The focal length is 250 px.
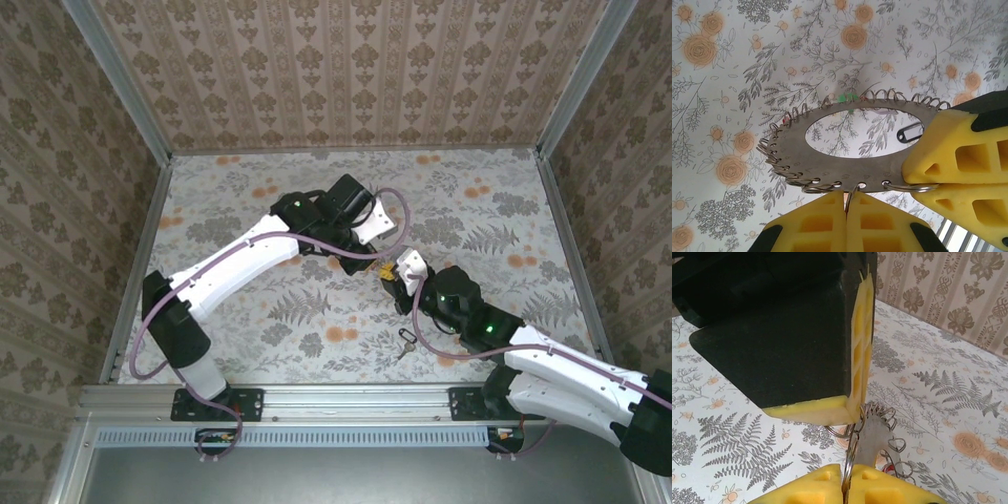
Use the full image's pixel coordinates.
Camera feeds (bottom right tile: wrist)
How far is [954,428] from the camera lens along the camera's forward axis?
0.374 m

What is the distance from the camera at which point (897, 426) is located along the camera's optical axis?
369 millimetres

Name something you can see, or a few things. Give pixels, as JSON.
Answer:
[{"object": "keyring", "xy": [874, 435]}]

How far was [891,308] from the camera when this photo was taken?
2.219ft

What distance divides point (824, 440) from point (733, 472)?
0.399 feet

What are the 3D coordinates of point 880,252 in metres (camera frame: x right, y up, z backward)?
(0.114, 0.354, -0.689)

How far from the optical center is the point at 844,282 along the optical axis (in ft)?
0.194

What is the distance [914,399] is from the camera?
0.415 meters

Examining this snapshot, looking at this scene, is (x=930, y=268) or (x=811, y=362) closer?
(x=811, y=362)

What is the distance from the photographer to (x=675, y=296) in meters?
0.079

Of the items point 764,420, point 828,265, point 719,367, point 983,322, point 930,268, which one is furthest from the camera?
point 930,268

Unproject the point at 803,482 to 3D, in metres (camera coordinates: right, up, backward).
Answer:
(-0.011, -0.032, -0.074)

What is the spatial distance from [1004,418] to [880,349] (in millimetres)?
259

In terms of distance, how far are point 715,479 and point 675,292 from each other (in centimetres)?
27.8

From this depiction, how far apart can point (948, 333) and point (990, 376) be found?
0.652 feet

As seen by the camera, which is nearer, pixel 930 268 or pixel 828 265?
pixel 828 265

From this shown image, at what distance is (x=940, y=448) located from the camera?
34.4cm

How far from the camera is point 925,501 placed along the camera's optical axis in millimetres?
62
